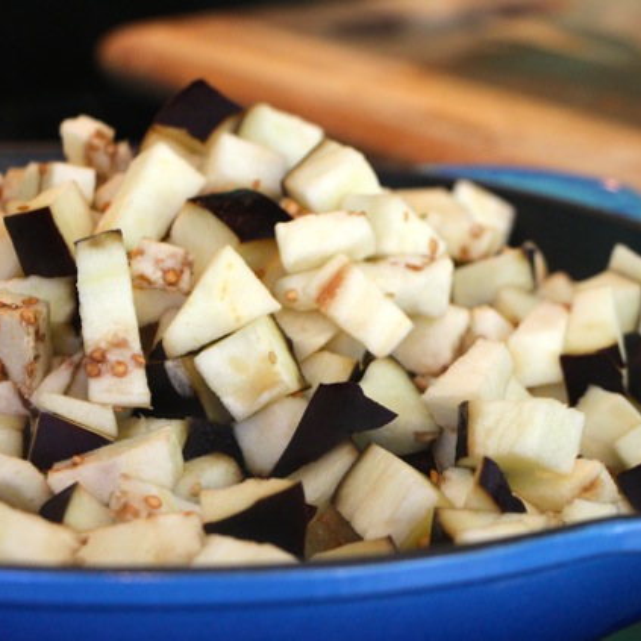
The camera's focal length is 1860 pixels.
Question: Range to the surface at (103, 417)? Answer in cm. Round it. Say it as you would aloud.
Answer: forty-two centimetres

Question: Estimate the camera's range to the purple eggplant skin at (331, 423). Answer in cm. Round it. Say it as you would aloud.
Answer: forty-two centimetres

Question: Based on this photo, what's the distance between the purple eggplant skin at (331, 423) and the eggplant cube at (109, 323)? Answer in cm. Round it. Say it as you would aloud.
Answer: six centimetres

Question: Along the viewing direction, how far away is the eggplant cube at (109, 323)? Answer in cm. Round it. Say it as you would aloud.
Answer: forty-three centimetres

